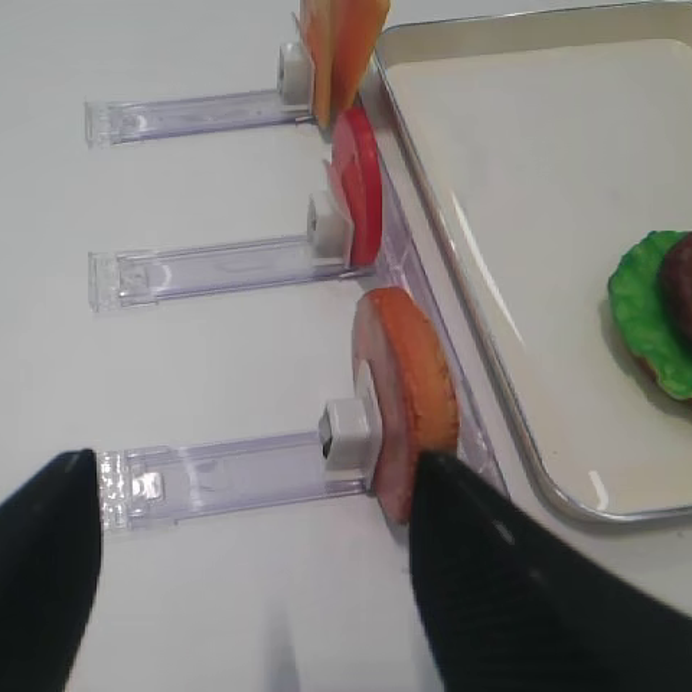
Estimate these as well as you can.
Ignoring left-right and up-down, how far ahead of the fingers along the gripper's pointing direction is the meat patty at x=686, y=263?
That'd be 9.0 inches.
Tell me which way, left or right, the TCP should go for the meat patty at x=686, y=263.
I'd say right.
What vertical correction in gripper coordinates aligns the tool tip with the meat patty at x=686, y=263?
The gripper should go 1.3 inches down.
